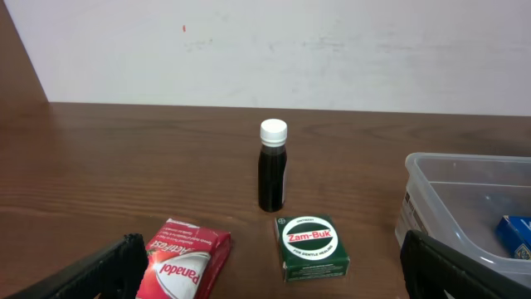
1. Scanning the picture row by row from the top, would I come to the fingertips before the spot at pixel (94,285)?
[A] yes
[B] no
[A] yes
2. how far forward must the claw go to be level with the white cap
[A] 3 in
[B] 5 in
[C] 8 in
[C] 8 in
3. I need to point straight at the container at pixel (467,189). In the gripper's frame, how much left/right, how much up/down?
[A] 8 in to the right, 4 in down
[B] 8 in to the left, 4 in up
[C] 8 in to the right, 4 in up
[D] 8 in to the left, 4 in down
[A] 8 in to the right, 4 in down
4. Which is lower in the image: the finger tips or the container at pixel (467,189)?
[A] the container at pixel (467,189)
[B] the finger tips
[B] the finger tips
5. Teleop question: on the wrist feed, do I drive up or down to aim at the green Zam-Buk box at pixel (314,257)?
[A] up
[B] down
[B] down
